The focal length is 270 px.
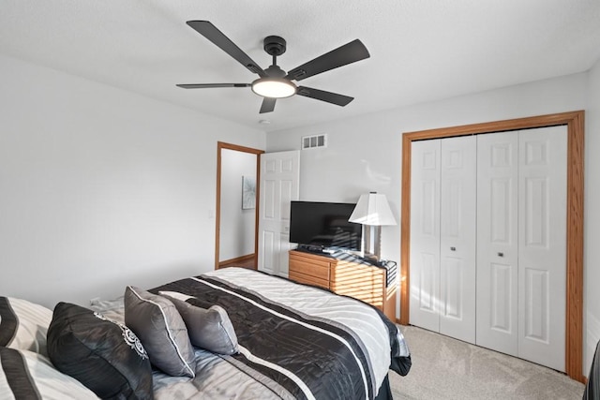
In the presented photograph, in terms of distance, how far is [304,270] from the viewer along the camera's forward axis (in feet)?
11.4

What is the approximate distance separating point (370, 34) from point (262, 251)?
353 centimetres

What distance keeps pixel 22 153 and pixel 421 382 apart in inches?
150

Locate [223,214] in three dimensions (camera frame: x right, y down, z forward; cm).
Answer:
(-153, 28, 540)

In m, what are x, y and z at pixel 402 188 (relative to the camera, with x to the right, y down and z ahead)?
(1.21, -0.13, 3.17)

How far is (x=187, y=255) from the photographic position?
3508 mm

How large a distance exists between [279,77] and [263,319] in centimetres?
153

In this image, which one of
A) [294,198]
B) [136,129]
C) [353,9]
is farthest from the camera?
[294,198]

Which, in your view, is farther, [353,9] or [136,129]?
[136,129]

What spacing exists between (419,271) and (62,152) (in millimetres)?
3819

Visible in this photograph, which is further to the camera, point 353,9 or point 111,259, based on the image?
point 111,259

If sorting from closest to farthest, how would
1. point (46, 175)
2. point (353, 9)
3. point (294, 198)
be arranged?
point (353, 9) → point (46, 175) → point (294, 198)

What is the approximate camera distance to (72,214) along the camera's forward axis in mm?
2551

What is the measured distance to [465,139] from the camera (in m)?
2.82

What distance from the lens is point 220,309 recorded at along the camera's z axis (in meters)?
1.35

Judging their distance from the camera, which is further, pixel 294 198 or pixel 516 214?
pixel 294 198

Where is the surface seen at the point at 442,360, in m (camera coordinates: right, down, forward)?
(1.30, 1.47, 2.47)

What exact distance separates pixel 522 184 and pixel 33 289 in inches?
178

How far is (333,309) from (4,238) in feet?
8.87

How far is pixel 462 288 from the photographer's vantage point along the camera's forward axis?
2.82 metres

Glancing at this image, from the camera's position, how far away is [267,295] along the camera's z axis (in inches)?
79.3

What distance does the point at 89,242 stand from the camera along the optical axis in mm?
2662

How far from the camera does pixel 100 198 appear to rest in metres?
2.73
